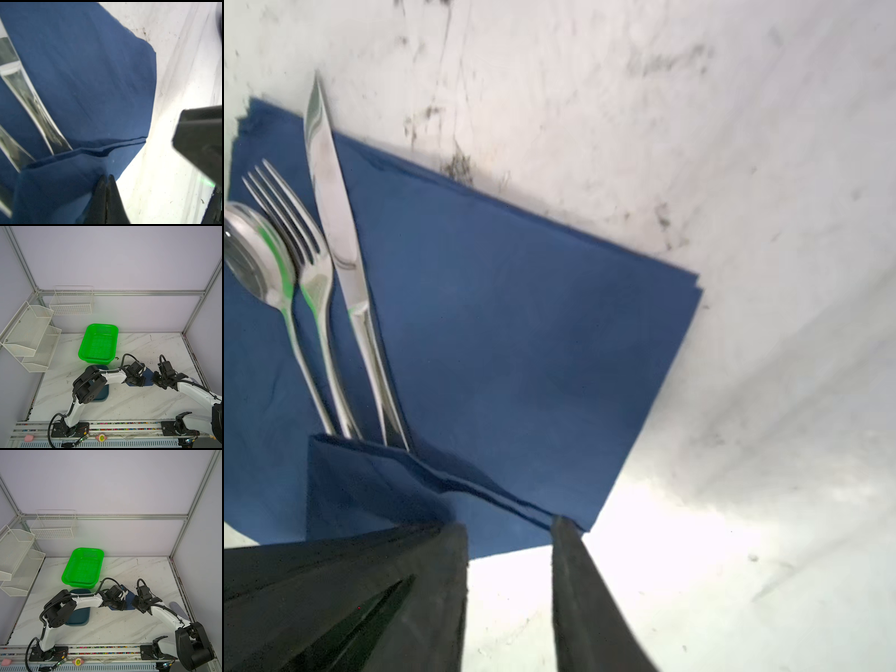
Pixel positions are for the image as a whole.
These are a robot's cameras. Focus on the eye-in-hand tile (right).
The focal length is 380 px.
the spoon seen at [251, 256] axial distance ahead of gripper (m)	0.098
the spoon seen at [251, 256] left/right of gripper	left
